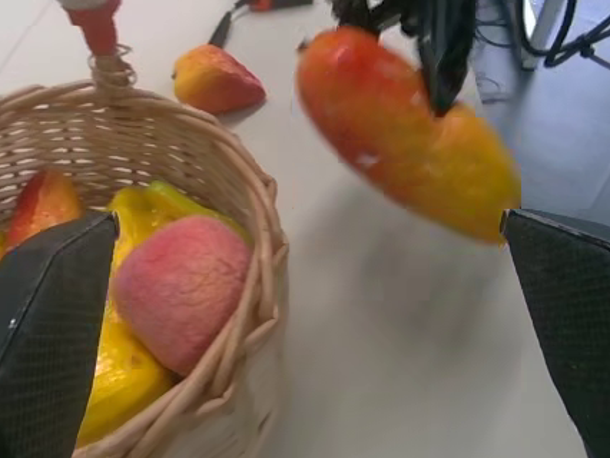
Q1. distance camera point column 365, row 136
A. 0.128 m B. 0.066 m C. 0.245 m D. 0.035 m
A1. C

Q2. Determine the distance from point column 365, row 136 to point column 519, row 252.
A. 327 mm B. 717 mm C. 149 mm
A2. C

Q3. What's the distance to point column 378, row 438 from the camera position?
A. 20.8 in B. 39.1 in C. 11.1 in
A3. C

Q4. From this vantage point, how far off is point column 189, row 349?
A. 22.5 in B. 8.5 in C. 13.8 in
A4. B

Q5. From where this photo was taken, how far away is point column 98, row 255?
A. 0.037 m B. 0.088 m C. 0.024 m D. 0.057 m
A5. B

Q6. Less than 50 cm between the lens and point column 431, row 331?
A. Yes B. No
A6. A

